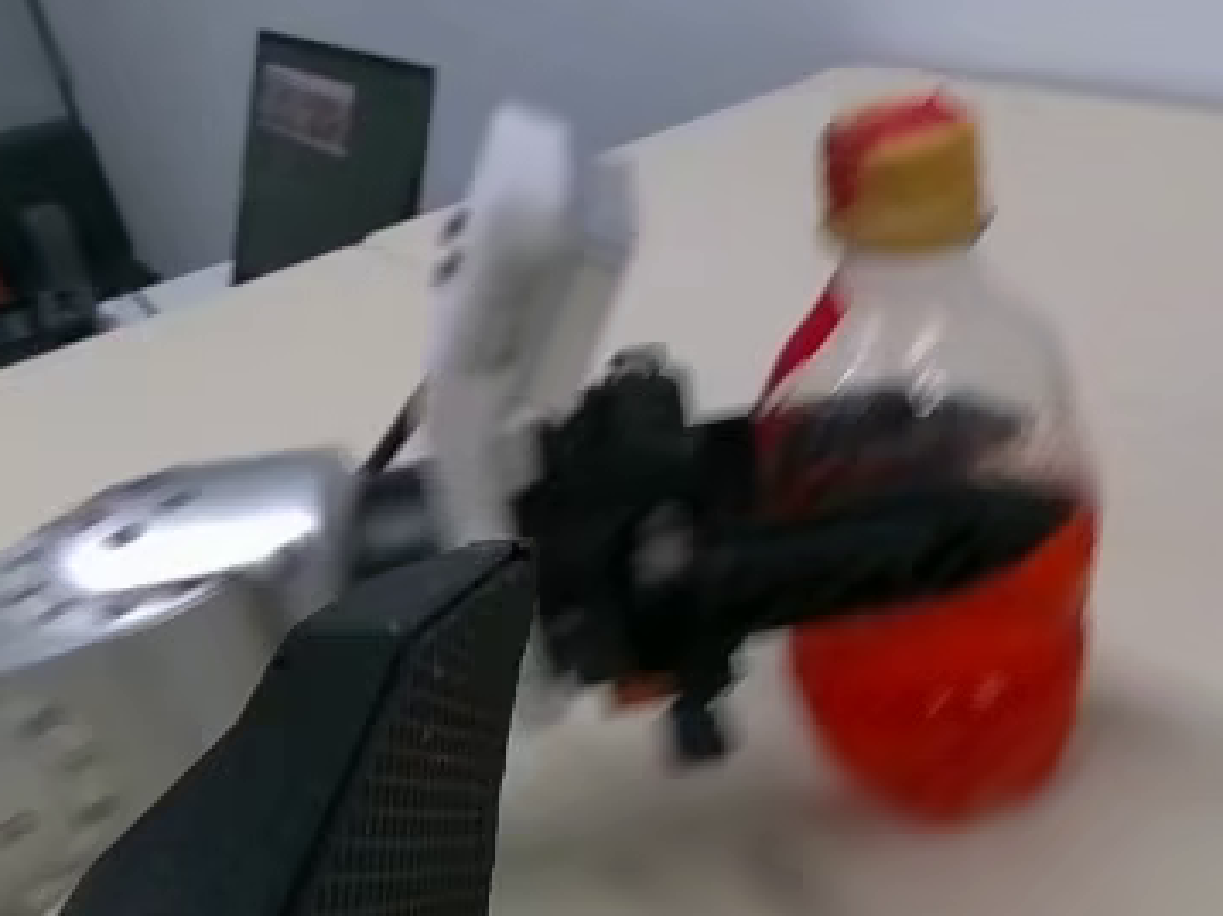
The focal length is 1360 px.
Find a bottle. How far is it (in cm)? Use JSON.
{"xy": [920, 374], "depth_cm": 25.6}
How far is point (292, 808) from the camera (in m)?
0.06
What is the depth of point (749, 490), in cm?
26.3
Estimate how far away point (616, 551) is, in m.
0.25
